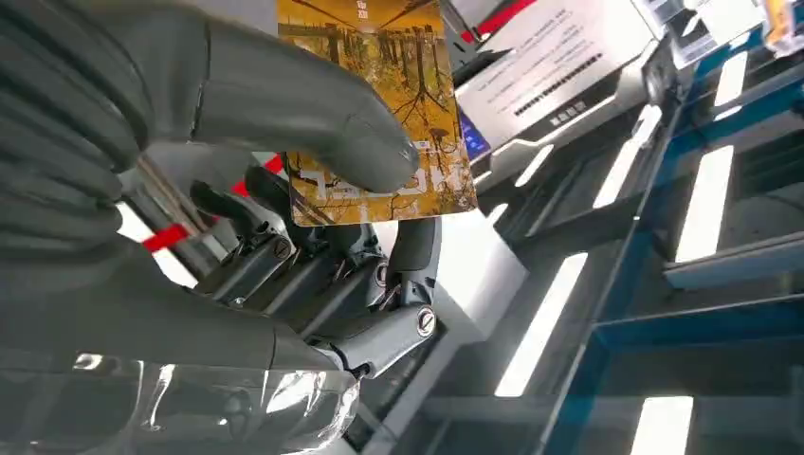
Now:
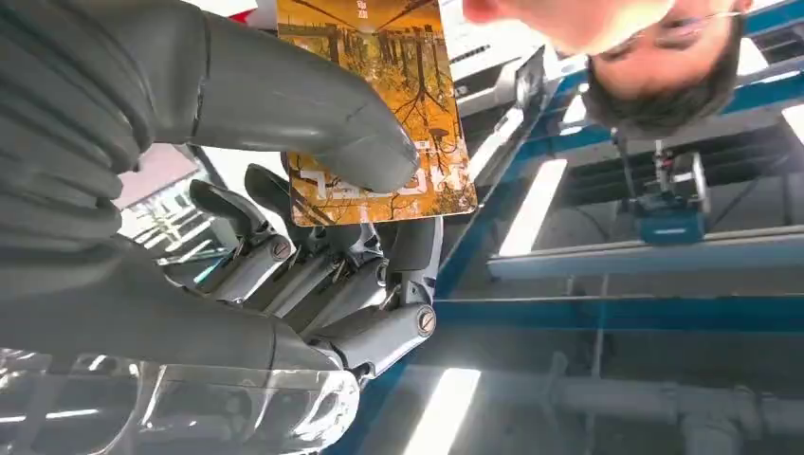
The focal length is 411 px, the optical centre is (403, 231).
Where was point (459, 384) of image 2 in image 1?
[667, 414]
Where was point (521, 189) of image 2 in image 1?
[683, 189]
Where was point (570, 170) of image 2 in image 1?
[741, 155]
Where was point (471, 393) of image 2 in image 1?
[687, 423]
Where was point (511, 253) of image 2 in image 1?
[691, 258]
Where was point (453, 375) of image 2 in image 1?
[657, 406]
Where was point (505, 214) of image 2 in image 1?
[672, 220]
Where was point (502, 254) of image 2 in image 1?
[679, 261]
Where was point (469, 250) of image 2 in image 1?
[637, 263]
